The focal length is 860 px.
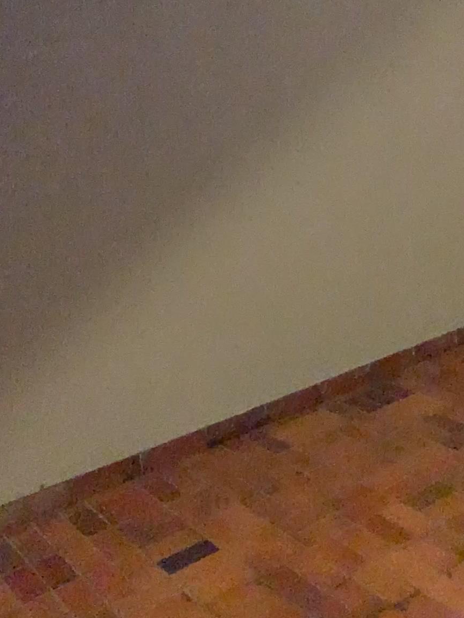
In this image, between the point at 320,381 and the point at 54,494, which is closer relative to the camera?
the point at 54,494

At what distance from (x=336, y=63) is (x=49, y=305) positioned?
1.63 m

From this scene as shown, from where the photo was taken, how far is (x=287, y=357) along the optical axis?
3.91 meters

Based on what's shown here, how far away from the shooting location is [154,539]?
3034 mm

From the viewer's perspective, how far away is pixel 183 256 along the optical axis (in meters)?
3.51

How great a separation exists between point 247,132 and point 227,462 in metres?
1.34

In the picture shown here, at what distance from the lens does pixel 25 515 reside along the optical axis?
328cm

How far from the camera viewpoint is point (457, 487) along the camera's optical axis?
3090mm

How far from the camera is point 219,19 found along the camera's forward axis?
338 cm

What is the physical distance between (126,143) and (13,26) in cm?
58

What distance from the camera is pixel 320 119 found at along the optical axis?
3.74 meters

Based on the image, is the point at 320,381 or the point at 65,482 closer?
the point at 65,482

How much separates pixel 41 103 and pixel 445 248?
7.20 ft

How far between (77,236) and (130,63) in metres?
0.68

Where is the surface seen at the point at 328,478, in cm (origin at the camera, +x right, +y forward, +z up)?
(36, 327, -63)

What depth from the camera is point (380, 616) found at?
2.50 m

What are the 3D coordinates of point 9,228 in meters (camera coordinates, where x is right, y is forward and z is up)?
(-0.78, 3.09, 0.29)

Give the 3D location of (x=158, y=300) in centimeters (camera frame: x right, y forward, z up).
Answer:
(-29, 349, 3)

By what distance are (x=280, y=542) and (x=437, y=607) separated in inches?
23.5

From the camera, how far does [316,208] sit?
3.82 m
